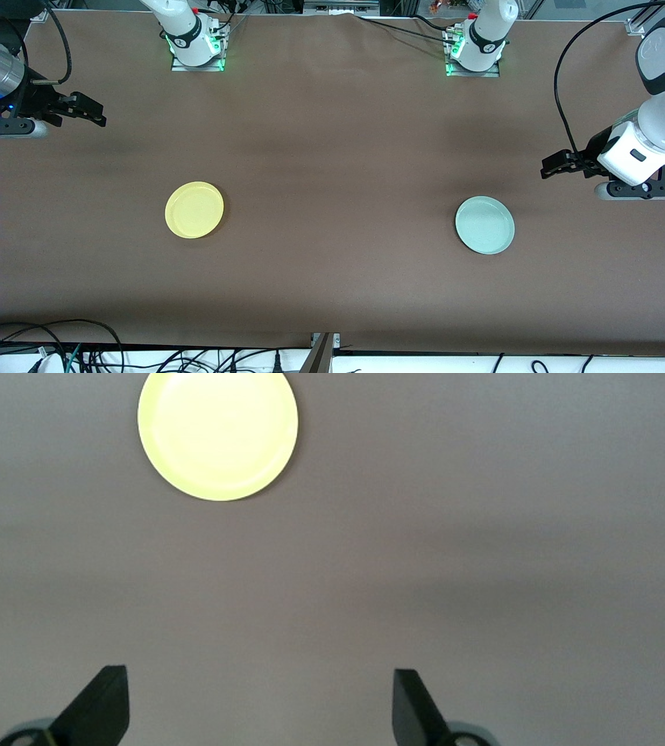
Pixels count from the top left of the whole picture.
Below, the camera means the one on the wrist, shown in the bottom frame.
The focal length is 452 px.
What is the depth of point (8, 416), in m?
0.539
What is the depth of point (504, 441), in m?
0.536
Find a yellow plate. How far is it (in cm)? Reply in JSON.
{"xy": [218, 420], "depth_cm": 53.1}
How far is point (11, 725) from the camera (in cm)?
62.9
